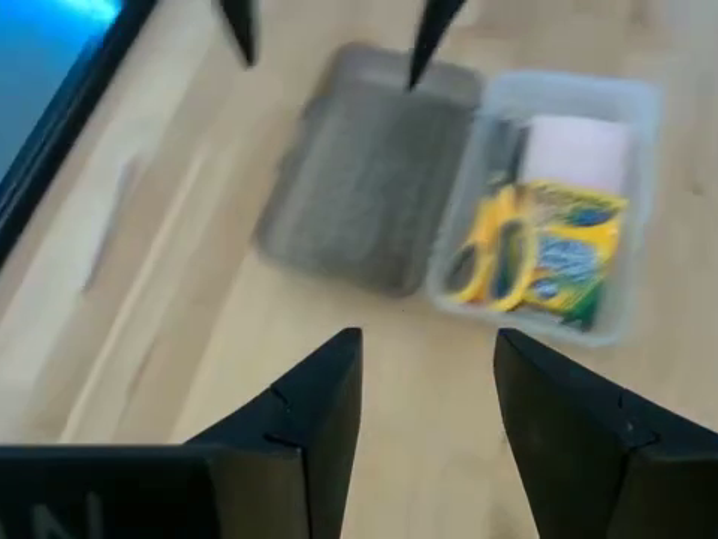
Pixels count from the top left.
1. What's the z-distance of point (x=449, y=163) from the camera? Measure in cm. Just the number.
40.7
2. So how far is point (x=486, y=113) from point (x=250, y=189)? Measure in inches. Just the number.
8.8
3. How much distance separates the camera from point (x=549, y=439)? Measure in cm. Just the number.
7.5
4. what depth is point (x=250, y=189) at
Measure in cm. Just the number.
45.2
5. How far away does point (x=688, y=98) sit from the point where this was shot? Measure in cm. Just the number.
40.1
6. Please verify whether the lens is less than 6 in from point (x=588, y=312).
no
